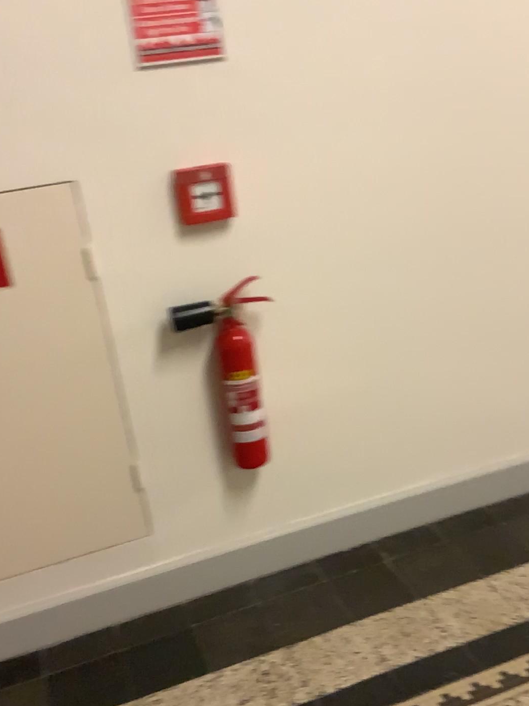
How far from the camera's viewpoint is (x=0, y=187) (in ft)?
6.23

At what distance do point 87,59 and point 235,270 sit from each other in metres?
0.62

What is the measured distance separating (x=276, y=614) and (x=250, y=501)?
33 cm

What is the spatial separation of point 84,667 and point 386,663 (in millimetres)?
791

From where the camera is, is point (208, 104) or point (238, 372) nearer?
point (208, 104)

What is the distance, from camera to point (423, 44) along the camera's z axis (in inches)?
83.2

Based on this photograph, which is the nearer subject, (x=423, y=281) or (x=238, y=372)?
(x=238, y=372)

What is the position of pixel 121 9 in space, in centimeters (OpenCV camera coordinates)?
(-32, -78, 187)

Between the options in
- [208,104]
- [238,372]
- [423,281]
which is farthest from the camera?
[423,281]

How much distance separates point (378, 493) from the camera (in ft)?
8.15

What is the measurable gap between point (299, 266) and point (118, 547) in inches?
36.5

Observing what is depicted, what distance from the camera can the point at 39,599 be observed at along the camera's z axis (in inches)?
87.6

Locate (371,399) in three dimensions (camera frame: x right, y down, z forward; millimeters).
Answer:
(316, 138, 2387)

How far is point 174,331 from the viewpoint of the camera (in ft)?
7.00

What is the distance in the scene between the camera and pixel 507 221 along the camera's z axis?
7.70ft

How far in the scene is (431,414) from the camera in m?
2.47

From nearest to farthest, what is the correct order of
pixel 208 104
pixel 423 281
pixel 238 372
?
pixel 208 104
pixel 238 372
pixel 423 281

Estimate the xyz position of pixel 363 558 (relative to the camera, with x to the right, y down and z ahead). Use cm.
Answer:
(30, 62, 243)

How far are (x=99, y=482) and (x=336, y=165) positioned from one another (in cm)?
106

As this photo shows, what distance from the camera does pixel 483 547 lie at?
240cm

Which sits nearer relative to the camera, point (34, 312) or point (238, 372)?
point (34, 312)

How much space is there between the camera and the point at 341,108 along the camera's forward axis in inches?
82.7

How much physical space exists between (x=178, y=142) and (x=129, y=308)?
0.43 meters
